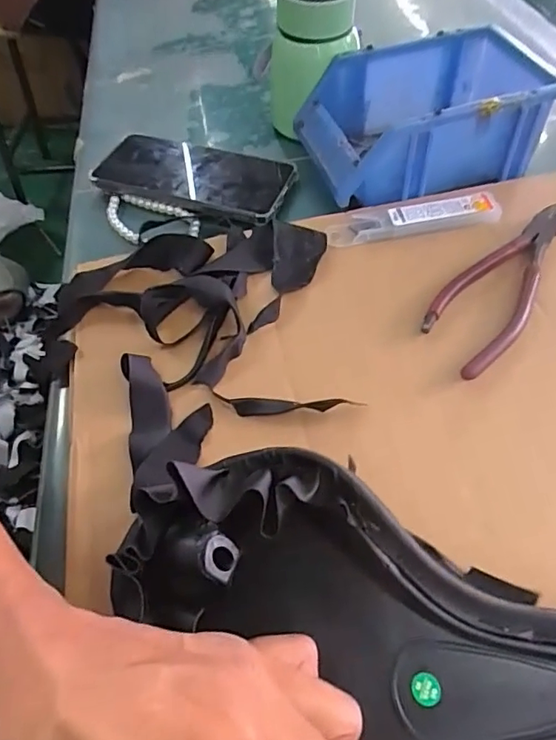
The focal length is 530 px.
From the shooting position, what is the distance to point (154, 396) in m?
0.302

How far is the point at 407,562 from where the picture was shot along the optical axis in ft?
0.690

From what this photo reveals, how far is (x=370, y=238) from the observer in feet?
1.244

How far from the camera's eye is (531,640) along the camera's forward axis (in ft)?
0.664

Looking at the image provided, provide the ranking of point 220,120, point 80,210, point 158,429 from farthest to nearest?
point 220,120 > point 80,210 > point 158,429

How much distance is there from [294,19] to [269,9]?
0.356 m

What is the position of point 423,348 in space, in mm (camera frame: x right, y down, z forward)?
(89, -14, 325)

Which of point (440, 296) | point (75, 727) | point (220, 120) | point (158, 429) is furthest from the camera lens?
point (220, 120)

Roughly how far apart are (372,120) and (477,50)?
0.340ft

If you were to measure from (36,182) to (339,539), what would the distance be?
193.0cm

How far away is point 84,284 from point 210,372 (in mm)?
133

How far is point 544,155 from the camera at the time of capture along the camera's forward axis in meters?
0.526

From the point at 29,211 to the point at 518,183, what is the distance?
154.7 cm

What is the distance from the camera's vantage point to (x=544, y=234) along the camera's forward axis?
36.9cm

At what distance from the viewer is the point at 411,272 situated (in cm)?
35.8

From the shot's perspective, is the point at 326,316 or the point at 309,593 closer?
the point at 309,593

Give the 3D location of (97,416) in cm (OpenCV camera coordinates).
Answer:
(-10.7, 2.7, 31.4)

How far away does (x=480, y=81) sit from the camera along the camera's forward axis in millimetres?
481

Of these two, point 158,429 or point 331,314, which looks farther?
point 331,314

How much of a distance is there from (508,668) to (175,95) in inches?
23.63

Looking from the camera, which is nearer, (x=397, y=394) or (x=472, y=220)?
(x=397, y=394)

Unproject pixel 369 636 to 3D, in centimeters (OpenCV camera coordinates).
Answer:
(3.4, 10.0, 20.4)

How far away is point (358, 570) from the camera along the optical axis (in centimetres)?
21.1
